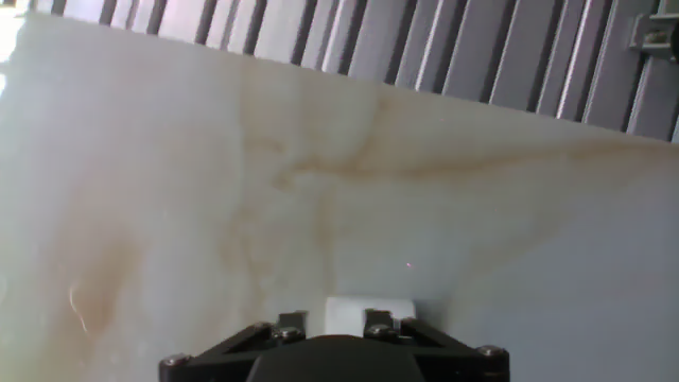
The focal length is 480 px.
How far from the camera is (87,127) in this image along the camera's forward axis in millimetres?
397

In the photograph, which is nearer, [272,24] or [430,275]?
[430,275]

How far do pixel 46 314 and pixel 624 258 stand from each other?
0.452 m

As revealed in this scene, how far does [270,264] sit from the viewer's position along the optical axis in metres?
0.378

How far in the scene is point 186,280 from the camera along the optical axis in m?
0.381

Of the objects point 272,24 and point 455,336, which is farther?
point 272,24

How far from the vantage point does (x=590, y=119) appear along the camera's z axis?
37.0 cm

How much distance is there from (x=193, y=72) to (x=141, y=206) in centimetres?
11.7

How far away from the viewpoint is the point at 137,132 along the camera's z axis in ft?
1.293

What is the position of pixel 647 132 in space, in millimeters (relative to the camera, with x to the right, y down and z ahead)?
(232, -42, 367)

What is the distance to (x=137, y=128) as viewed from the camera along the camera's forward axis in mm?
394

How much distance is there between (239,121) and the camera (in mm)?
389

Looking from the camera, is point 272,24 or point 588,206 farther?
point 272,24

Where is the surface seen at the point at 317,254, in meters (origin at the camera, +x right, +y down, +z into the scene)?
(-0.020, 0.053, 0.376)

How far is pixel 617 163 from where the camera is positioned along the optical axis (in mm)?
366

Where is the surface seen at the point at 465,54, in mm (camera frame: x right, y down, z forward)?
(97, -105, 381)

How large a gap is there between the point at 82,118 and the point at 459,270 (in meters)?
0.329

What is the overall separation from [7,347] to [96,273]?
9.3 centimetres

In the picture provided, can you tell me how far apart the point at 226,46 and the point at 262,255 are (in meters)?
0.173

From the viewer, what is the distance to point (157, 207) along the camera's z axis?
1.273 ft

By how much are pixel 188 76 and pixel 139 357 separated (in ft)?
0.744
